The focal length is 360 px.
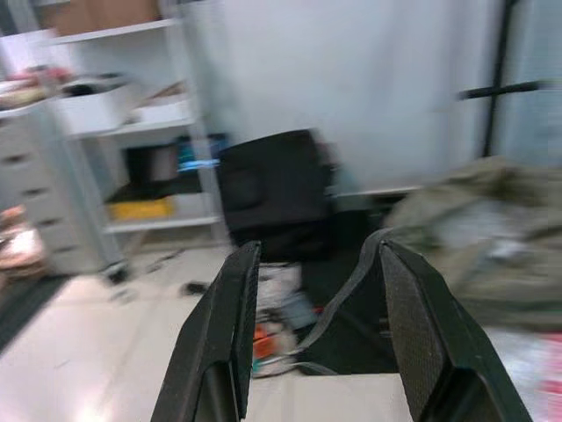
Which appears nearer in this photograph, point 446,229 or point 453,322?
point 453,322

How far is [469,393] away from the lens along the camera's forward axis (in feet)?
0.213

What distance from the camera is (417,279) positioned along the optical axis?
0.268ft

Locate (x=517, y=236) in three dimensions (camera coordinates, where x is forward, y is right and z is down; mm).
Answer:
(801, 530, 72)

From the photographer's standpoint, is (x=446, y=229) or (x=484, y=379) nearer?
(x=484, y=379)

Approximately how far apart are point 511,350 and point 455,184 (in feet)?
1.358

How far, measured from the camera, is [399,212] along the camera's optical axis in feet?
2.882

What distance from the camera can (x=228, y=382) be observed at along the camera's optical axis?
0.065 meters

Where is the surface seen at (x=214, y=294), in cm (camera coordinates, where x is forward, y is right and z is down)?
(8.0, -1.5, 2.0)

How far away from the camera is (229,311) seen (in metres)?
0.074

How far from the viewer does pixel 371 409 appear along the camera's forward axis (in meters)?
0.879

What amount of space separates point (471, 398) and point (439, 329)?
0.013 meters

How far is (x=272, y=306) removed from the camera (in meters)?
1.202

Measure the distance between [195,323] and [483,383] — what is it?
0.179 feet

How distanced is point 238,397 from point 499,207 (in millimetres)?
992

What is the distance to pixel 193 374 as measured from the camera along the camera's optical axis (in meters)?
0.065
